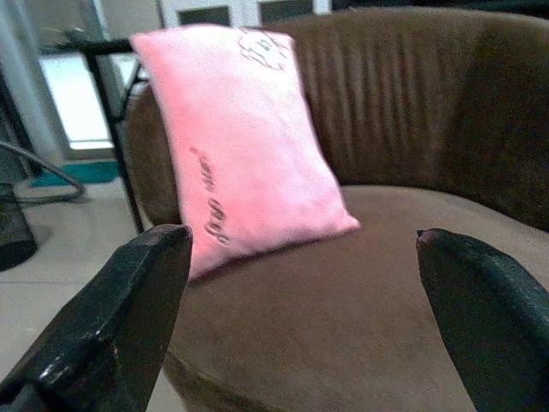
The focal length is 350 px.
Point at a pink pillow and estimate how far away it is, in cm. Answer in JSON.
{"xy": [258, 189], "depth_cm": 47.5}
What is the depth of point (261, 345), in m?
0.389
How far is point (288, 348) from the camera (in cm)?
38.0
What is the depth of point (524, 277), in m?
0.068
